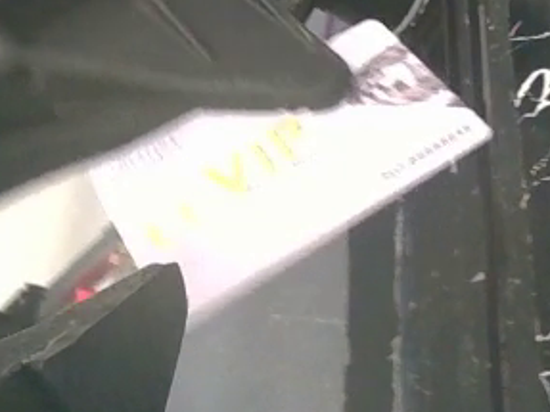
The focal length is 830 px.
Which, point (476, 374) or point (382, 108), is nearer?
point (382, 108)

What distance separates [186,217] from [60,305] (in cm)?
86.8

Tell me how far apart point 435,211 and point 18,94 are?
0.295 meters

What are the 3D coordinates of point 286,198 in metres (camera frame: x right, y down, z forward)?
(0.003, -0.002, 0.197)

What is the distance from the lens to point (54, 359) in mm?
107

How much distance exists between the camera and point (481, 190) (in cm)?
44.1

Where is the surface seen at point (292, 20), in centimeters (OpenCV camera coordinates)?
(0.5, -4.9, 22.1)

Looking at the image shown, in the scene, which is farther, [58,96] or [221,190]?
[58,96]

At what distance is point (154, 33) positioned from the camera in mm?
226

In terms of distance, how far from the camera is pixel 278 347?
586mm

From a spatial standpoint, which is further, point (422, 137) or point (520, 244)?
point (520, 244)

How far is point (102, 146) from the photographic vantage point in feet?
0.778

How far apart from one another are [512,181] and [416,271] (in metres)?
0.083

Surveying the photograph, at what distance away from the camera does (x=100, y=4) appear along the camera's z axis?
234 millimetres

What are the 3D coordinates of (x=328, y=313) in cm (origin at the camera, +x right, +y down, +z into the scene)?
(3.6, 6.9, 54.0)

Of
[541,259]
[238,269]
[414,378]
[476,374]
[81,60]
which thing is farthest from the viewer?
[414,378]

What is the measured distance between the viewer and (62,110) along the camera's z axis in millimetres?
230

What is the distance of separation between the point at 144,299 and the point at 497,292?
0.308 meters

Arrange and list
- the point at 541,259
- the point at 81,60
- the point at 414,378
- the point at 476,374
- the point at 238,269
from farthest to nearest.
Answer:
the point at 414,378 > the point at 476,374 > the point at 541,259 > the point at 81,60 > the point at 238,269

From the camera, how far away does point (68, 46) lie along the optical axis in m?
0.226

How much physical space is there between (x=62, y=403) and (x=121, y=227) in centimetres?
10.4

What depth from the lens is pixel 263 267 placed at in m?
0.186
